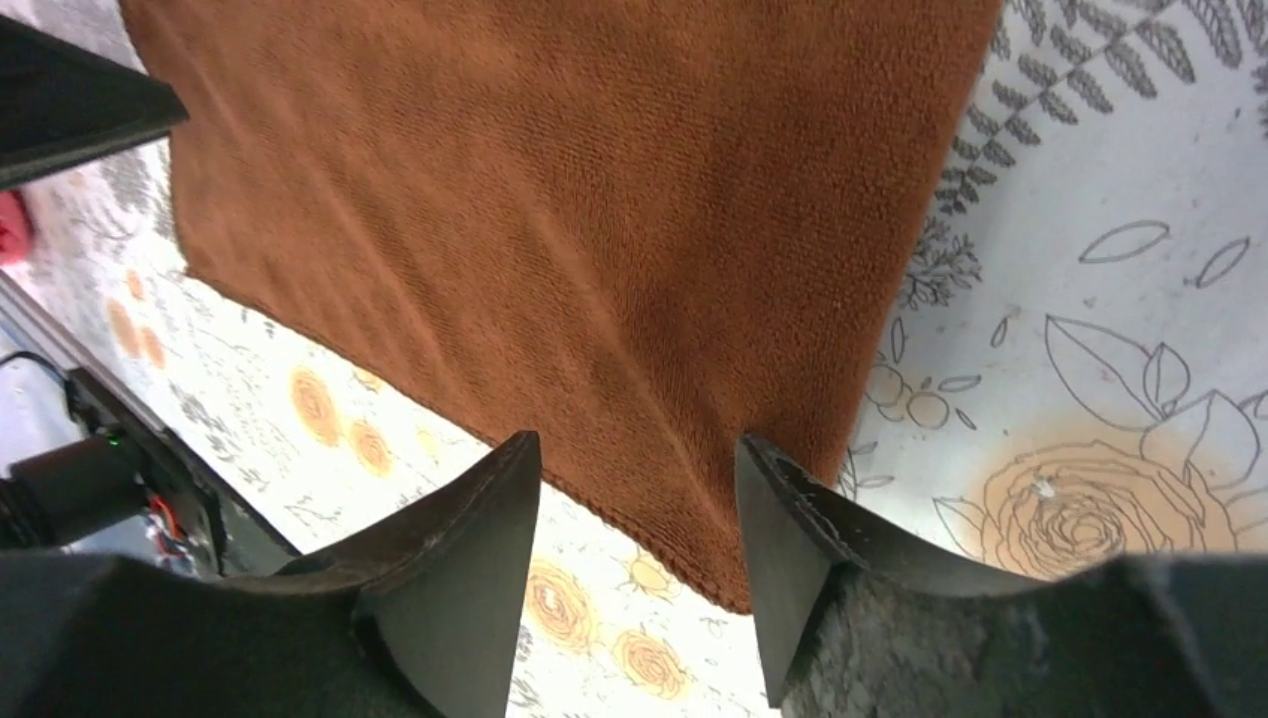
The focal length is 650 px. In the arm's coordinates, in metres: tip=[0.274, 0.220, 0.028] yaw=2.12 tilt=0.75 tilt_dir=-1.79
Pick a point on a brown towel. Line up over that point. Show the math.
Brown towel: at (565, 201)
Going straight down, the gripper lands at: (678, 412)
Gap right in the picture ~ -0.033 m
Gap up in the picture ~ 0.050 m
Picture right, in the arm's axes = (cos(yaw), sin(yaw)) = (cos(2.12), sin(2.12)) = (-0.522, 0.853)
Picture up, in the arm's axes = (-sin(yaw), cos(yaw)) = (-0.853, -0.522)
Move = gap right * picture right + gap up * picture up = -0.033 * (-0.522, 0.853) + 0.050 * (-0.853, -0.522) = (-0.025, -0.054) m
New position = tip + move = (0.274, 0.220) + (-0.025, -0.054) = (0.249, 0.166) m
Length of the move = sqrt((-0.025)**2 + (-0.054)**2) = 0.060 m
Lined up before moving (within 0.02 m)? 0.060 >= 0.02, so no
